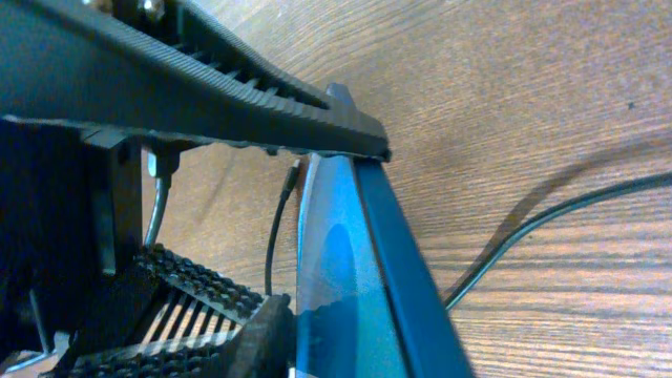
What's the camera depth reading for the spot at 295,245? I need it in m.
0.249
Compared with the spot at 653,279, is the spot at 313,101 closer to the camera? Reply YES or NO.
YES
please estimate depth for the spot at 529,163
I need it in m.
0.163
